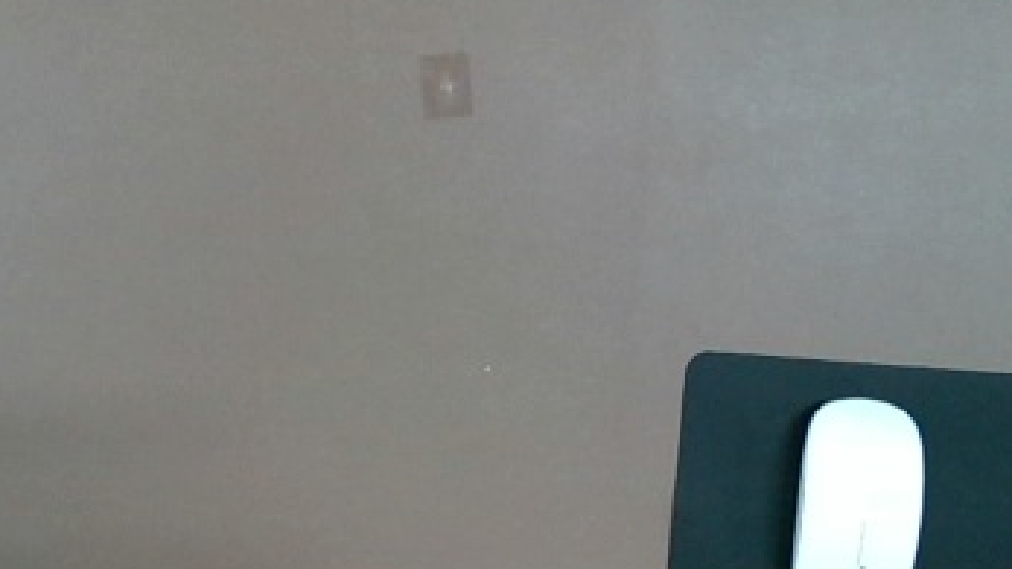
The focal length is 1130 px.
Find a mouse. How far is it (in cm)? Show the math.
Location: (864, 453)
Endpoints: (797, 507), (919, 518)
Apparent size = √((919 − 797)² + (518 − 507)²) = 122 px
Actual size ≈ 6.0 cm
Depth = focal length × actual size ÷ apparent size = 1130 × 6.0 ÷ 122 = 55.6 cm
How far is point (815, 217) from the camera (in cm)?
54.7
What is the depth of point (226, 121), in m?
0.537
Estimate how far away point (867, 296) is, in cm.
55.1
